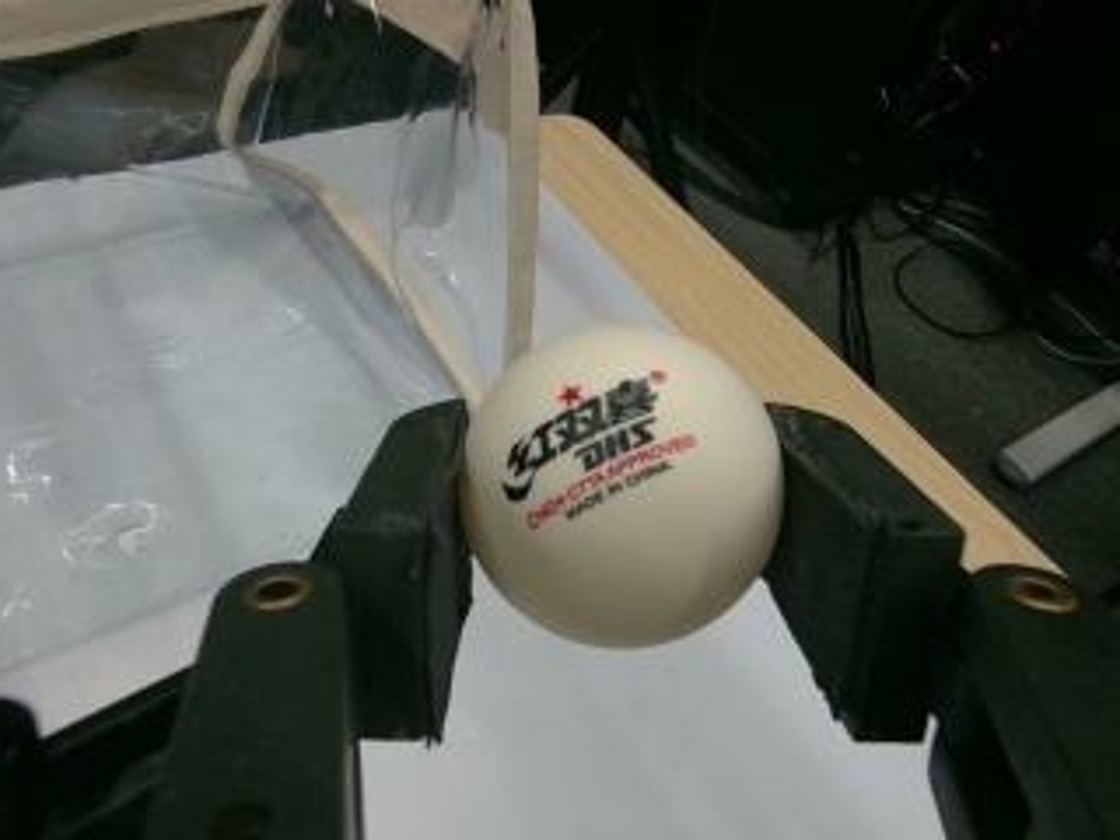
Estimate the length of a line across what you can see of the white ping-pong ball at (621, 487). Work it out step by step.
True span ≈ 3.8 cm
Edges: (621, 327), (621, 645)
Span in the image = 645 - 327 = 318 px
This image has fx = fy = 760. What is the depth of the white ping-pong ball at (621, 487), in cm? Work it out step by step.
Depth = focal length * true span / span in the image = 760 * 3.8 / 318 = 9.1 cm
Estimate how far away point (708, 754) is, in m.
0.275
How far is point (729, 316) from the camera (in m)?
0.460
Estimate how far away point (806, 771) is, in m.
0.276
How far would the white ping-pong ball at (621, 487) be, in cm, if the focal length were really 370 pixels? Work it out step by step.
Depth = focal length * true span / span in the image = 370 * 3.8 / 318 = 4.4 cm
